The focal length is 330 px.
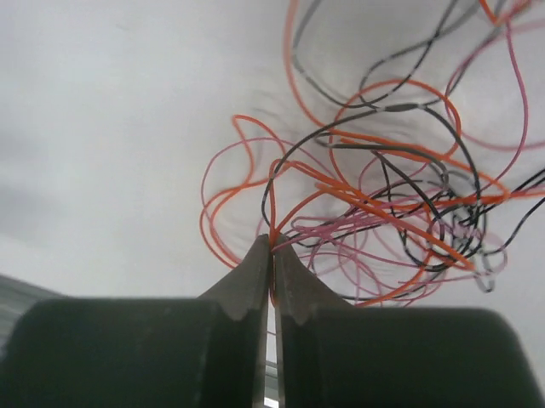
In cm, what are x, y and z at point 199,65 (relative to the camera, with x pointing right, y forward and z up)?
(-4.4, 19.2, 8.0)

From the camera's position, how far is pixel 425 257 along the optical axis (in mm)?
211

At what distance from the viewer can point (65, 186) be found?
24.6 cm

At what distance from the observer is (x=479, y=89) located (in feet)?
0.54

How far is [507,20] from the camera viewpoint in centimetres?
15.2

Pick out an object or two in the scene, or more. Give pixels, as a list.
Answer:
- cables [383,204]

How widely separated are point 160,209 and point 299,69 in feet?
0.44

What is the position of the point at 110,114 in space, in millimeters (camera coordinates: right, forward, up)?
(-109, 218, 59)

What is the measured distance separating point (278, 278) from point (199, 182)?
130mm

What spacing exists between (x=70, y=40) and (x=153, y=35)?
6.1 cm

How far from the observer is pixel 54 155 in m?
0.24

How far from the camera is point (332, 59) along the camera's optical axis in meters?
0.17

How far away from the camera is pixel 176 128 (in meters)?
0.21

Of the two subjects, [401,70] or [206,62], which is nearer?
[401,70]

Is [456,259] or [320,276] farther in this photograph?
[320,276]

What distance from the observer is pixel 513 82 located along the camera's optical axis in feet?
0.53

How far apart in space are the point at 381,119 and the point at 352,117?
0.01 m

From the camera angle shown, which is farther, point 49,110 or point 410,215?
point 49,110
